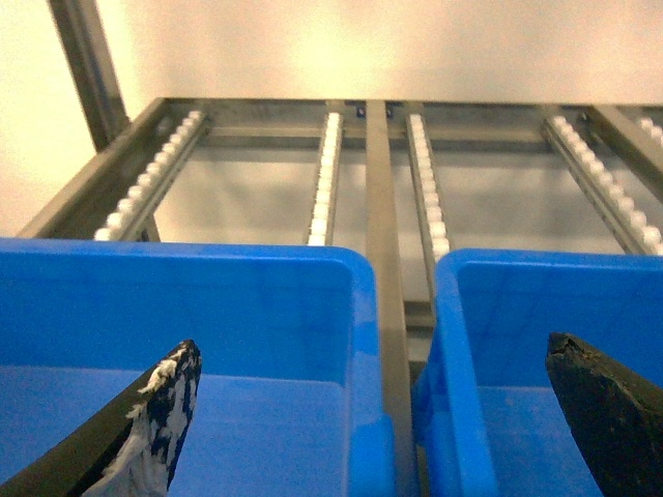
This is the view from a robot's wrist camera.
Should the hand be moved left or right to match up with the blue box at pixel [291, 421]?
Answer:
left
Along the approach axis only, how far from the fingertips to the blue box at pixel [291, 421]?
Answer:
0.168 m
